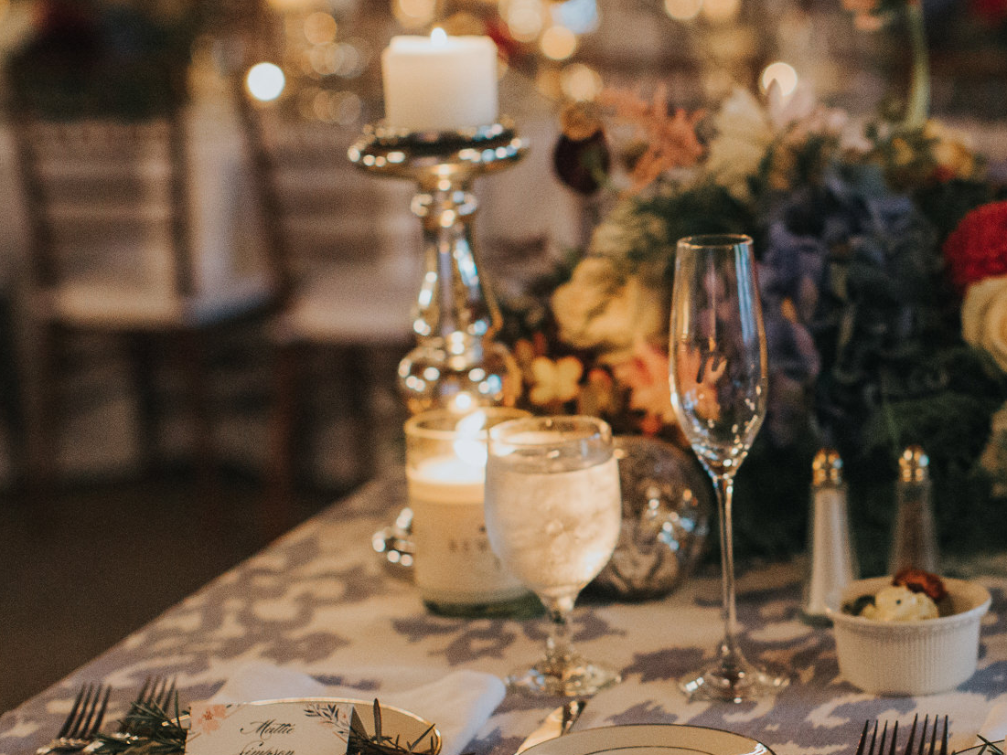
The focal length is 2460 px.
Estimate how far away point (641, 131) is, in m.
1.67
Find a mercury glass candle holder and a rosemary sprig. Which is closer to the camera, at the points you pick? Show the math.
Mercury glass candle holder: pixel (445, 280), depth ≈ 163.0 cm
Rosemary sprig: pixel (358, 753), depth ≈ 124.6 cm
Depths: 124.6 < 163.0
Closer to the camera: rosemary sprig
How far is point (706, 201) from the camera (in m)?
1.63
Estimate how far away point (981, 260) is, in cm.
158.9
